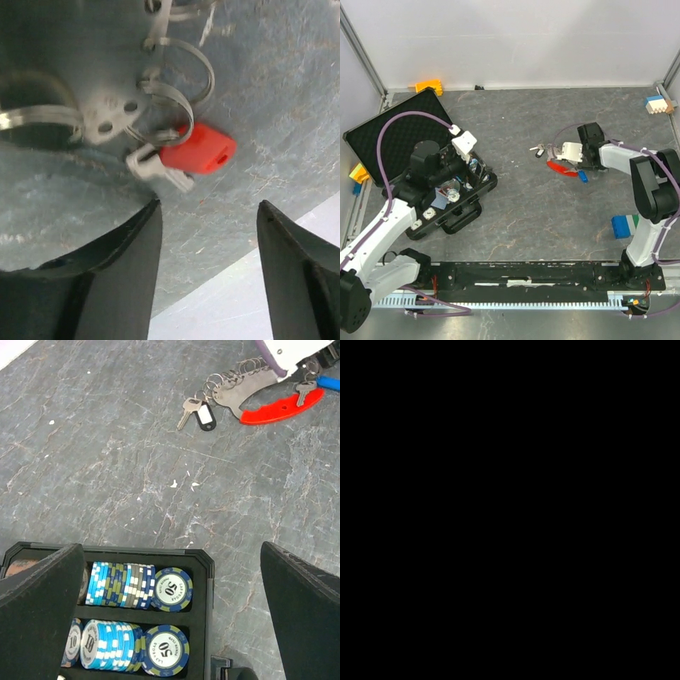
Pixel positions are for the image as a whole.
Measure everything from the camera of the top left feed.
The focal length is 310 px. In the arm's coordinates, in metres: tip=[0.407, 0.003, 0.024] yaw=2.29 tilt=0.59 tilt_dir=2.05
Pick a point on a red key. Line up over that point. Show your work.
Red key: pixel (198, 148)
Where the gripper would land: (194, 184)
Gap right in the image ≈ 0.000 m
Gap up in the image ≈ 0.038 m
Image right, in the arm's axes = (cos(yaw), sin(yaw)) = (cos(2.29), sin(2.29)) = (-0.659, 0.752)
Image up, in the arm's axes = (-sin(yaw), cos(yaw)) = (-0.752, -0.659)
Move = gap right × image right + gap up × image up = 0.000 × (-0.659, 0.752) + 0.038 × (-0.752, -0.659) = (-0.029, -0.025) m
Target = tip + move = (0.407, 0.003) + (-0.029, -0.025) = (0.378, -0.022) m
Length of the move = √((-0.029)² + (-0.025)²) = 0.038 m
Lined up already (within 0.02 m)? 0.038 ≥ 0.02, so no
